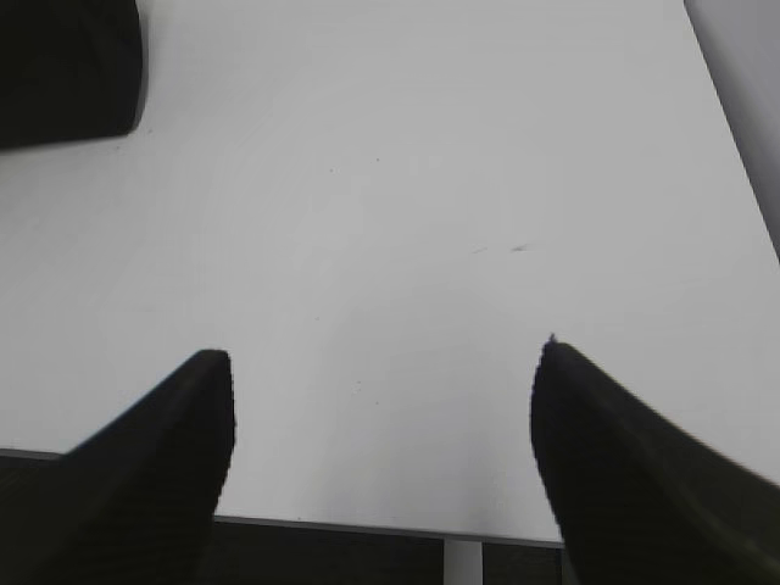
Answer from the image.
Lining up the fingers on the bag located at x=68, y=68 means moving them twenty centimetres left and three centimetres up.
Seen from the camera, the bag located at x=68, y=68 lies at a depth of thirty-nine centimetres.
